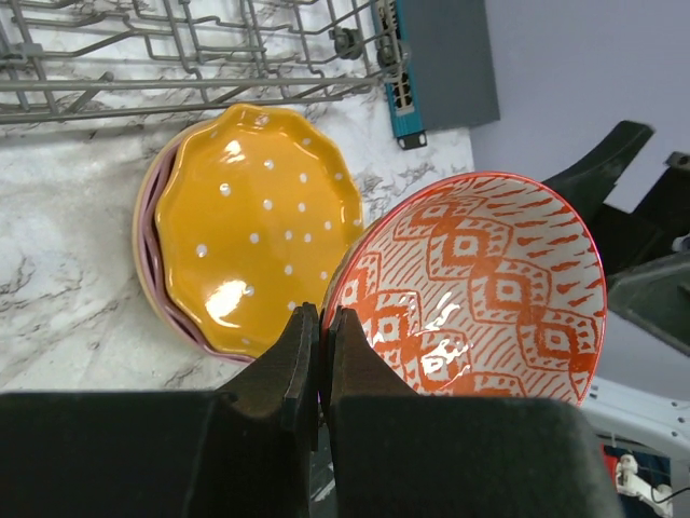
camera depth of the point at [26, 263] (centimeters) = 25.5
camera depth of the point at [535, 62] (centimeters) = 70.0
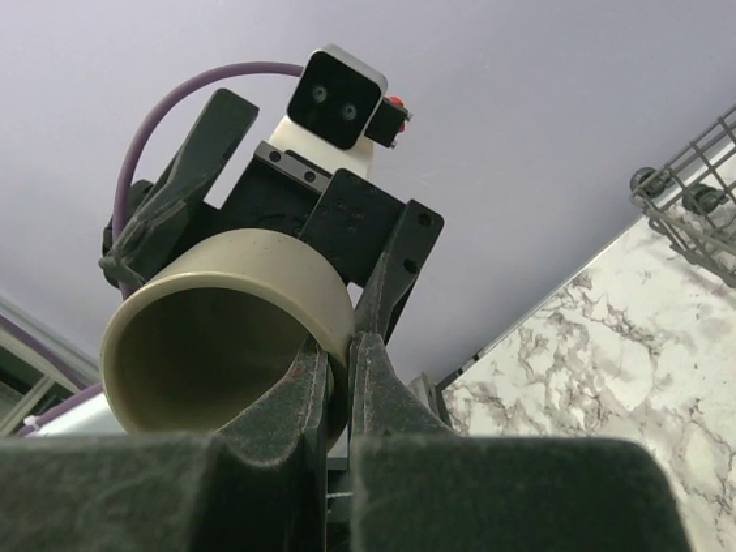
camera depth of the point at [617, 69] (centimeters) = 58.7
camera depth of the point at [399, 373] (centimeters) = 74.4
